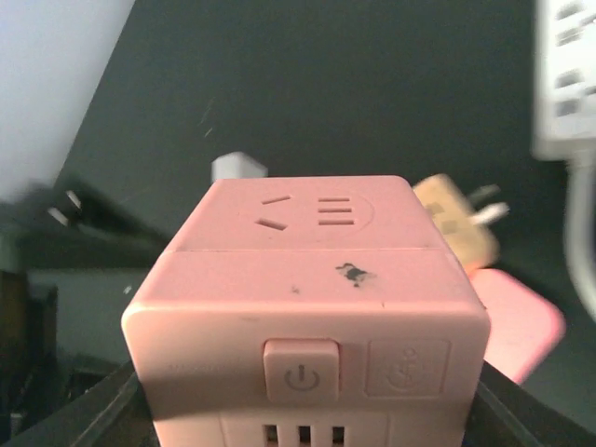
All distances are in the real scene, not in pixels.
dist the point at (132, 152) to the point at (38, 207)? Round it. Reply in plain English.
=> The point at (132, 152) and the point at (38, 207) sit about 35 centimetres from each other.
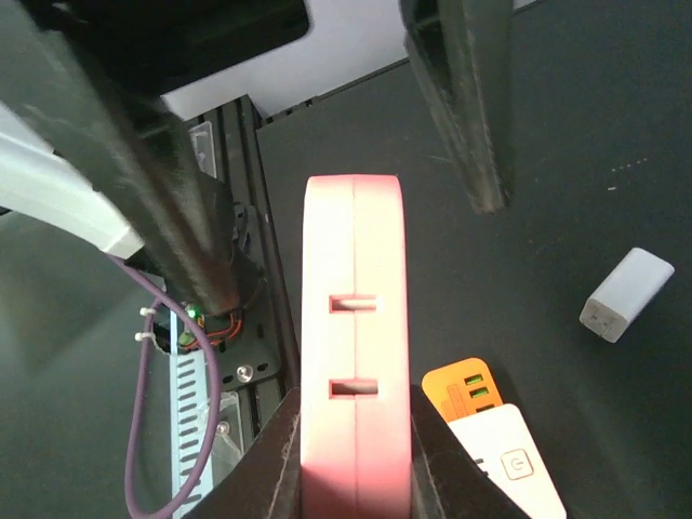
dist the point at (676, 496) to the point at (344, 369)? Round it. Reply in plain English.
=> The point at (676, 496) and the point at (344, 369) sit about 31 centimetres from each other.
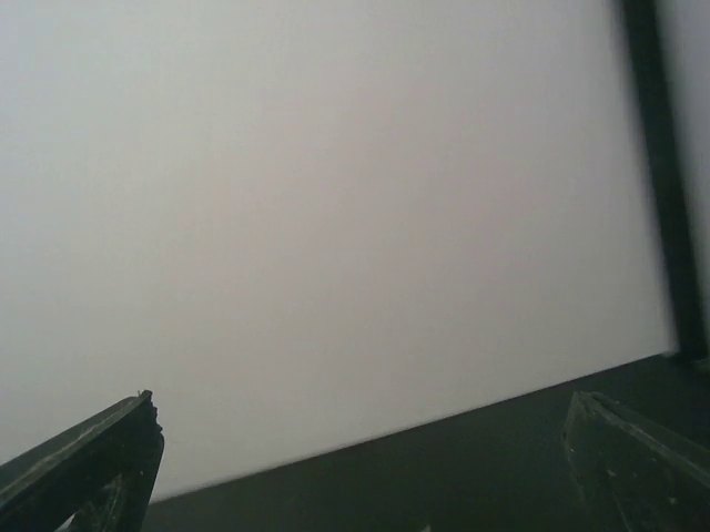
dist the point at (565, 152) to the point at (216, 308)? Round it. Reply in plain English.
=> The point at (565, 152) and the point at (216, 308) sit about 44 centimetres from each other.
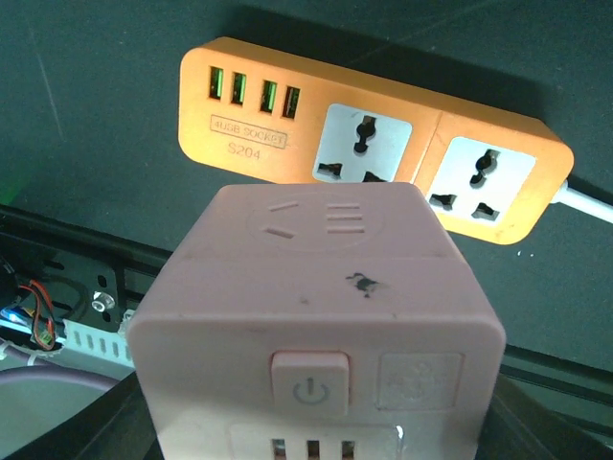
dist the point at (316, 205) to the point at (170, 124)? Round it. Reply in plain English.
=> The point at (316, 205) and the point at (170, 124) sit about 13 centimetres from each other.
